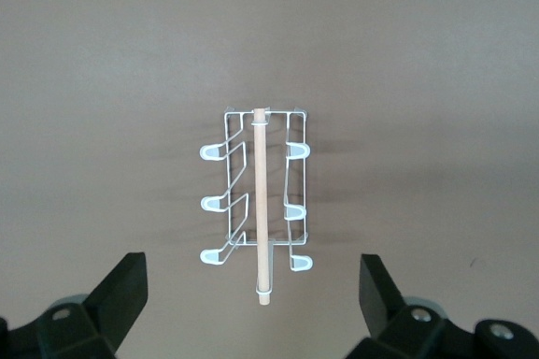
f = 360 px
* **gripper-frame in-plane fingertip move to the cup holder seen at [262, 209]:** 7 mm left; 49 mm down
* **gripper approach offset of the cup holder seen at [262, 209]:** 276 mm
